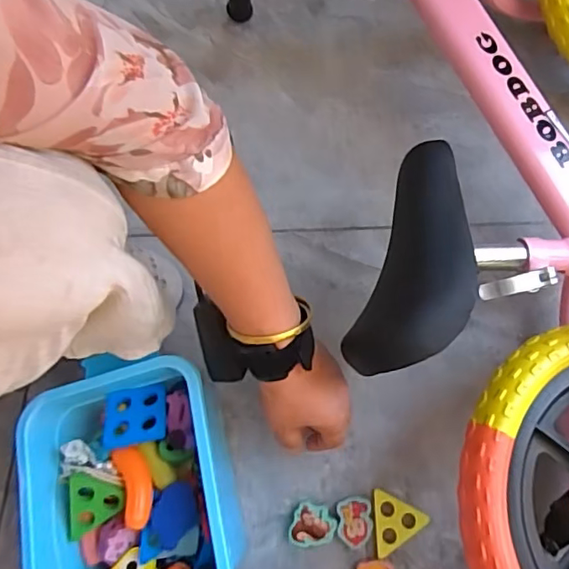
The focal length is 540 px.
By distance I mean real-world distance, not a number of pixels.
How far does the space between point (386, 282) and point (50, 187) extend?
22.9 centimetres

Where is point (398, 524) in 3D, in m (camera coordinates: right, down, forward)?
(0.106, 0.205, 0.504)

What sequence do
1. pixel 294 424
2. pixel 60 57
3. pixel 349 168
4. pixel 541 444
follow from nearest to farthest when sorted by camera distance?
pixel 60 57 → pixel 541 444 → pixel 294 424 → pixel 349 168

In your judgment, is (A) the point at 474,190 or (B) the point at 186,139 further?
(A) the point at 474,190

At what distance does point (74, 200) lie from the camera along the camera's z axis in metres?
0.27

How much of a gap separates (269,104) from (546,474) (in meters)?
0.47

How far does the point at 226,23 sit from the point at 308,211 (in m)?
0.27

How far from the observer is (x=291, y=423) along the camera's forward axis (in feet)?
1.50

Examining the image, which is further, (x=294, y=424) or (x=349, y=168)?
(x=349, y=168)

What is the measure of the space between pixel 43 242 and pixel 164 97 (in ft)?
0.30

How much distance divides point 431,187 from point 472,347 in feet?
0.60

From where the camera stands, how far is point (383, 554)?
1.643 ft

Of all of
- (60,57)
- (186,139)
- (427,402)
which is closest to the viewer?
(60,57)

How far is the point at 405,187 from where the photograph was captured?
1.411 ft

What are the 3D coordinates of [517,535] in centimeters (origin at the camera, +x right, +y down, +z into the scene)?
(16.3, 16.8, 37.9)

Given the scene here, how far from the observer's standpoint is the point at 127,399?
0.51m

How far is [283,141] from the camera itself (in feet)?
2.02

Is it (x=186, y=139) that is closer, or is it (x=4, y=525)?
(x=186, y=139)

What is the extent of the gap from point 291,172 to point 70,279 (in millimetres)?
380

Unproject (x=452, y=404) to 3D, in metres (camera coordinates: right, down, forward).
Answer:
(0.163, 0.109, 0.514)

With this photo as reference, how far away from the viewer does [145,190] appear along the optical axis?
319 millimetres

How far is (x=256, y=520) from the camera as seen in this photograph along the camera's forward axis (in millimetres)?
534

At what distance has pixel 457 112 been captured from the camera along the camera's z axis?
57.1cm
